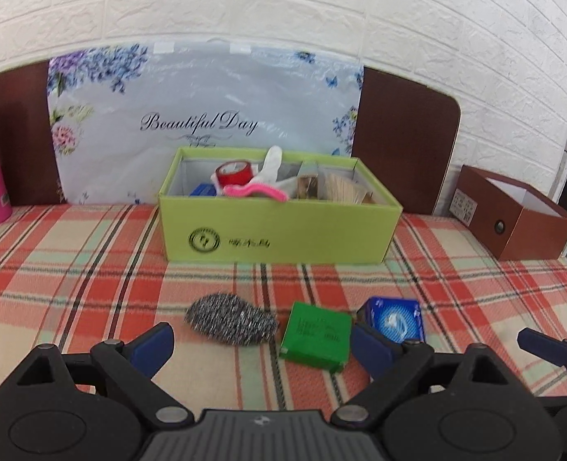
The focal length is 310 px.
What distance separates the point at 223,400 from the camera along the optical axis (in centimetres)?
21.5

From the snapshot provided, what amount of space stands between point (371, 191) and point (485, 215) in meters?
0.261

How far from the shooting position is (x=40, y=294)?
0.261 meters

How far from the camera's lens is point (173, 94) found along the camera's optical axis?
389 millimetres

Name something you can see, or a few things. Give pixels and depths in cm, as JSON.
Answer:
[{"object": "green box", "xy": [280, 229], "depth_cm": 34.1}, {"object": "plaid cloth", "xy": [59, 260], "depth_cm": 31.1}, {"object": "steel scrubber", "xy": [231, 322], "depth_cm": 24.6}, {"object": "green packet", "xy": [316, 335], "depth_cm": 26.5}]

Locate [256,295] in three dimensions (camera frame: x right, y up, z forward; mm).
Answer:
(-29, -70, 323)

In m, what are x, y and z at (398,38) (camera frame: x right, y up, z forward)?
(0.196, 0.320, 0.412)

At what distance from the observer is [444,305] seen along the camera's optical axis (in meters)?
0.351

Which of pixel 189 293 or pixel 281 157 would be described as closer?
pixel 189 293

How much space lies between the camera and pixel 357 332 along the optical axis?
0.129 metres

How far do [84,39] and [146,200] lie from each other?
29.7 centimetres

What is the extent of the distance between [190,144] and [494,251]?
54.8 cm

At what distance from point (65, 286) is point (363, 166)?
1.446 feet

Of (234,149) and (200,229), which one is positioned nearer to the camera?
(200,229)

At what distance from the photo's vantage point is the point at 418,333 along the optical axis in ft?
0.849

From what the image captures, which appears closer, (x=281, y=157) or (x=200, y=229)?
(x=200, y=229)

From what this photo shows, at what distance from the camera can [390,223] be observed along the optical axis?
0.360 metres

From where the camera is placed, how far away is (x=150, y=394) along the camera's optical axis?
0.204 feet
